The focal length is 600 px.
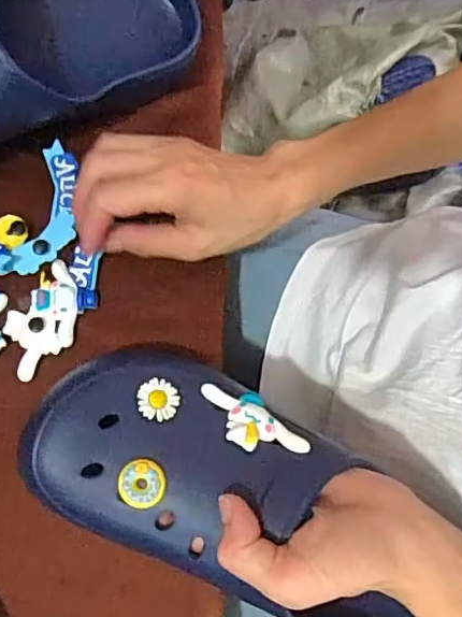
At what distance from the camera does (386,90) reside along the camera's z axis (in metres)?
1.072

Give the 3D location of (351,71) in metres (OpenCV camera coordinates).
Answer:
(0.196, -0.403, 1.064)

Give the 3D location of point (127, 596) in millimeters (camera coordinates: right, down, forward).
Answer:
(-68, 182, 375)

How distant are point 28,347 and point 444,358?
0.944ft

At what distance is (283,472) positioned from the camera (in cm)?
31.5

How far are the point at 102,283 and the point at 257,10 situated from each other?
1.012 metres

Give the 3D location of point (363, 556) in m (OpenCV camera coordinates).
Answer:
(0.055, 0.108, 0.271)

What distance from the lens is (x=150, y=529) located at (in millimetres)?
306

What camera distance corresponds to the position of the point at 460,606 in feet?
0.937

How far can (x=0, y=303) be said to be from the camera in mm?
389

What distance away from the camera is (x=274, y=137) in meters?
1.072

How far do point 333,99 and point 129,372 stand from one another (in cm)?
85.7

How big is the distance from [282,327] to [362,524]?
0.765 ft

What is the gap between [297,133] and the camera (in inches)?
42.34

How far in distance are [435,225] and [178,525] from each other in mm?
332

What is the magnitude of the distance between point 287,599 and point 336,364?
24.8cm

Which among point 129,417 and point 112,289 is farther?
point 112,289

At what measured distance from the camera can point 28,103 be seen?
35.2 centimetres

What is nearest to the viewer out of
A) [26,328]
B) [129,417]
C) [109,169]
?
[129,417]

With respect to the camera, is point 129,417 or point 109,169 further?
point 109,169

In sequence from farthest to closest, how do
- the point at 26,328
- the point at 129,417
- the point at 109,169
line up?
the point at 26,328 → the point at 109,169 → the point at 129,417

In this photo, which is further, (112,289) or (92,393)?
(112,289)

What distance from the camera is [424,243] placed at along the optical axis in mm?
509
